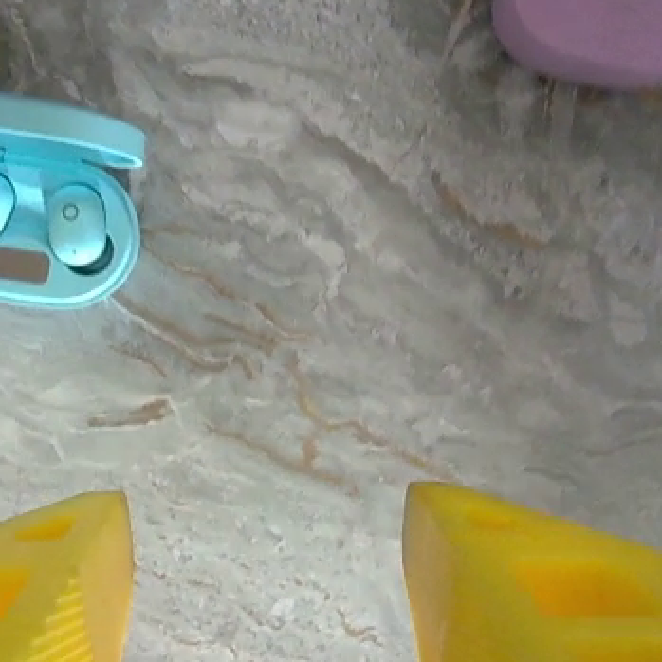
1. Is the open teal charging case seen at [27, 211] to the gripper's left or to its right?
left
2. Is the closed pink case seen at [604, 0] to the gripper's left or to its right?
right
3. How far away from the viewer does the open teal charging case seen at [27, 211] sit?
199 mm
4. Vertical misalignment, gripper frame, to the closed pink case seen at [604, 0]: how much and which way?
up 46 mm
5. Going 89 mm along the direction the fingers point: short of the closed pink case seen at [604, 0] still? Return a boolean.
true
